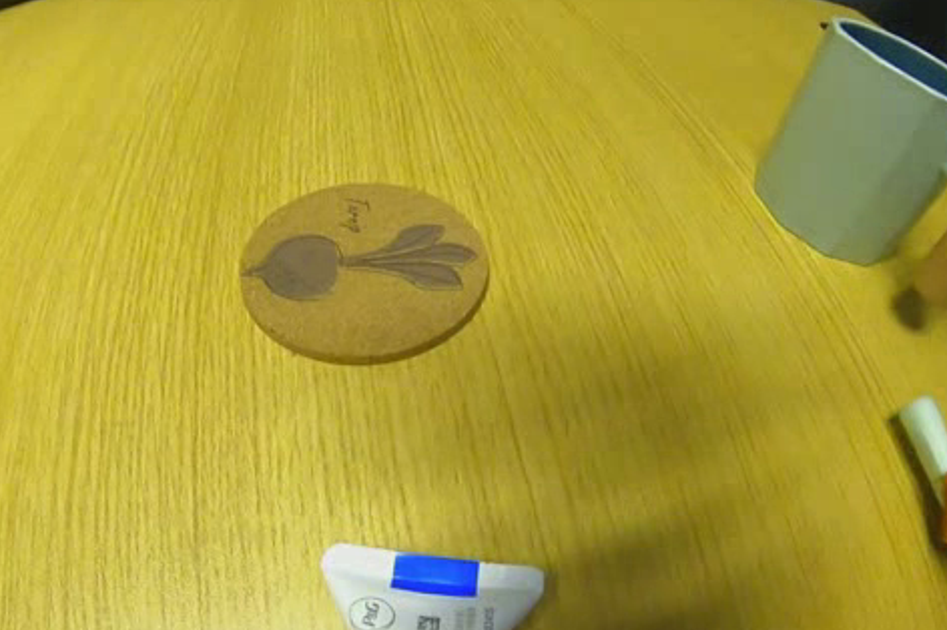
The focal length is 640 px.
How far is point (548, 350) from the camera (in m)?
0.198
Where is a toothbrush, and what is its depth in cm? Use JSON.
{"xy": [925, 426], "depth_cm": 17.2}
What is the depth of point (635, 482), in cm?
17.6
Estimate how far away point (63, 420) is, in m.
0.177
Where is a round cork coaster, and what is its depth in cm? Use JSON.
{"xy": [364, 259], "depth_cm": 20.9}
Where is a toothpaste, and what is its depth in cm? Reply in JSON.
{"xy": [426, 606], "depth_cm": 13.3}
